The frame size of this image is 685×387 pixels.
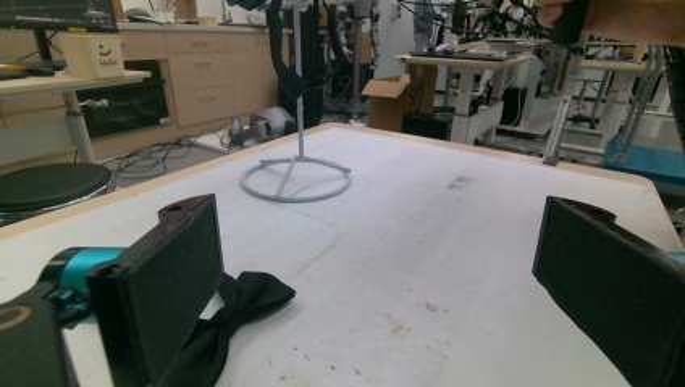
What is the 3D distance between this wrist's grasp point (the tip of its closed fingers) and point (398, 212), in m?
0.26

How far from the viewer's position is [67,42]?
4.173 ft

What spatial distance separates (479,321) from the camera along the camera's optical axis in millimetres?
230

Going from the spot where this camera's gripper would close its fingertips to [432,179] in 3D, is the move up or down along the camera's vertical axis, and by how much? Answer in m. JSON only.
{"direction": "up", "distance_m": 0.025}

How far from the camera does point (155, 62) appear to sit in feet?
8.16

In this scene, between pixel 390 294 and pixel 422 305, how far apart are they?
24mm

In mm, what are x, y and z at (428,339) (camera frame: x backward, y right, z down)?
(-216, 53, 90)

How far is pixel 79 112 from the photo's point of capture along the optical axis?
1.66 m

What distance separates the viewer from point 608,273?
0.06m

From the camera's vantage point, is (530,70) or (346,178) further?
(530,70)

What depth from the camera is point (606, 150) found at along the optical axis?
2.18 meters

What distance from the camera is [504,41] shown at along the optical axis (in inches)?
67.96

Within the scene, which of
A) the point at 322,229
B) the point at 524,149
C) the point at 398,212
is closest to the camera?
the point at 322,229

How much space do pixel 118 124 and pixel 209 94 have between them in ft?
2.40

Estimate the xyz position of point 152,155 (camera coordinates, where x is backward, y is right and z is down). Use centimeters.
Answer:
(-240.1, -130.7, -26.1)

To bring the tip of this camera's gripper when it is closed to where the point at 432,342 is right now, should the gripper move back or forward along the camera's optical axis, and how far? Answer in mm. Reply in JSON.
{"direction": "forward", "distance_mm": 100}

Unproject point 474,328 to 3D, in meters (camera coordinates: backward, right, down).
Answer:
(-0.225, 0.085, 0.087)

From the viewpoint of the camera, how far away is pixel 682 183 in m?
1.80

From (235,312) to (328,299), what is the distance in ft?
0.21

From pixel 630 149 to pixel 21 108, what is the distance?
348.2cm

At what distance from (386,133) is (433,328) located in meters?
0.48

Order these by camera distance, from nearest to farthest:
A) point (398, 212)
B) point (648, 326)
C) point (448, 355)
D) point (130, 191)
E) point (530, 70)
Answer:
point (648, 326)
point (448, 355)
point (398, 212)
point (130, 191)
point (530, 70)

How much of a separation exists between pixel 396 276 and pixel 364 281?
0.03 meters

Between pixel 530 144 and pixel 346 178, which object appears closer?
pixel 346 178

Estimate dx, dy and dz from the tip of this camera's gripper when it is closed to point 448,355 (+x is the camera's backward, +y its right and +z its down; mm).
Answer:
(-92, 53, 88)

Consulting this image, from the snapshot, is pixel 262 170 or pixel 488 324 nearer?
pixel 488 324

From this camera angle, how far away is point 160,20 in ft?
8.60
